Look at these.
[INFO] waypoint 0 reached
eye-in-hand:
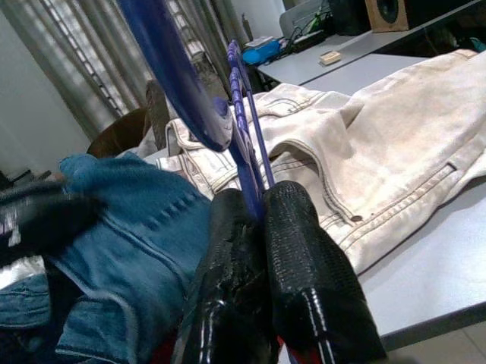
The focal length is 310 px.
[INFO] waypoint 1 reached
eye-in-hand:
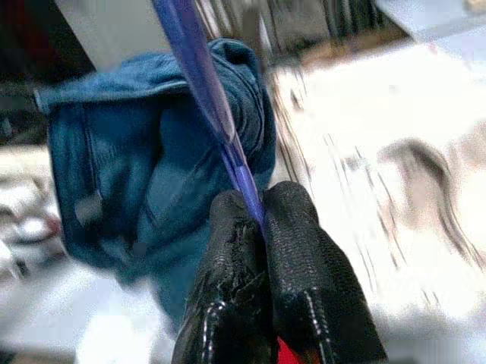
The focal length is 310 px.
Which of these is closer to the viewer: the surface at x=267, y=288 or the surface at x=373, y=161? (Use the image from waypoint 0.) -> The closer one is the surface at x=267, y=288.
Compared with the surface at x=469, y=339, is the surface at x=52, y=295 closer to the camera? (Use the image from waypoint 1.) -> no
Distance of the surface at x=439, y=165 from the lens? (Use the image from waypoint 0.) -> The surface at x=439, y=165 sits about 9.7 inches away.
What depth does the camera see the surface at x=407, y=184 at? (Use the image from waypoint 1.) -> 9.4 inches, roughly.
